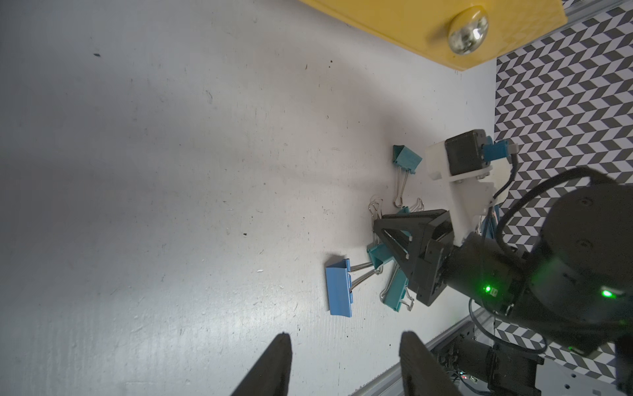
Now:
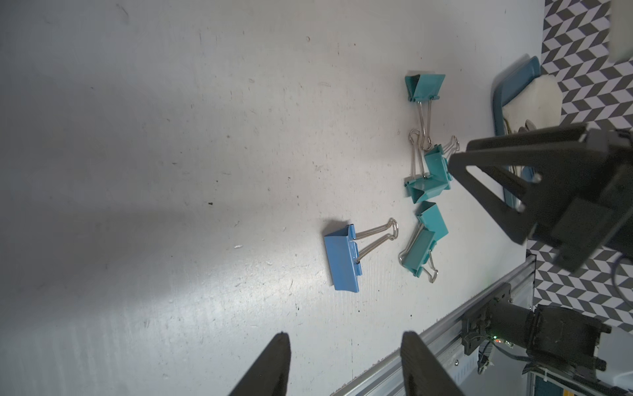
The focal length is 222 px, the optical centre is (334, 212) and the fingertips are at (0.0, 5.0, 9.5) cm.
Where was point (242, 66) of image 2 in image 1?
[281, 133]
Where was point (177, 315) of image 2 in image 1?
[206, 326]
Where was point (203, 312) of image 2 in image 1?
[226, 325]
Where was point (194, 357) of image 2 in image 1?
[212, 366]
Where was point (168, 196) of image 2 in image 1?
[216, 226]
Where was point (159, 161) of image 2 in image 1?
[214, 199]
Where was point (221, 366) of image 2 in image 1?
[232, 376]
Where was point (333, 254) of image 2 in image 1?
[331, 283]
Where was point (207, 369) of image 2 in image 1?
[221, 379]
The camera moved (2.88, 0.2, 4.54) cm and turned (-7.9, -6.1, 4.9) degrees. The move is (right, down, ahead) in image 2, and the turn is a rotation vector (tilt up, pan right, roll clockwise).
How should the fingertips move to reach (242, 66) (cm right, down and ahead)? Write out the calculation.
In image 1: (281, 133)
Lens distortion: small
Corrected for the turn = (281, 133) rotated by (7.9, 6.1, -4.9) degrees = (295, 103)
Disparity in x = 295 − 242 = 53 px
Pixels from centre = 295 − 334 = -39 px
Depth = (focal length × move right − pixels from centre × move ahead) ÷ disparity = (222 × 2.88 − (-39) × 4.54) ÷ 53 = (639.36 − (-177.06)) ÷ 53 = 816.42 ÷ 53 = 15.4 cm
Right of the camera ≈ -6.4 cm
Down from the camera ≈ -9.6 cm
From the fingertips = (right, down, depth) − fingertips = (-6.4, -9.6, 15.4) − (0.0, 5.0, 9.5) = (-6.4, -14.6, 5.9) cm
Between the fingers? no
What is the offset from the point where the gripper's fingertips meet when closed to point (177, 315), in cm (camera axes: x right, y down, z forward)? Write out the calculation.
In image 1: (206, 326)
Lens distortion: small
Corrected for the turn = (206, 326) rotated by (7.9, 6.1, -4.9) degrees = (250, 293)
Disparity in x = 250 − 177 = 73 px
Pixels from centre = 250 − 334 = -84 px
Depth = (focal length × move right − pixels from centre × move ahead) ÷ disparity = (222 × 2.88 − (-84) × 4.54) ÷ 73 = (639.36 − (-381.36)) ÷ 73 = 1020.72 ÷ 73 = 14.0 cm
Right of the camera ≈ -10.0 cm
Down from the camera ≈ 6.1 cm
From the fingertips = (right, down, depth) − fingertips = (-10.0, 6.1, 14.0) − (0.0, 5.0, 9.5) = (-10.0, 1.1, 4.5) cm
Between the fingers? no
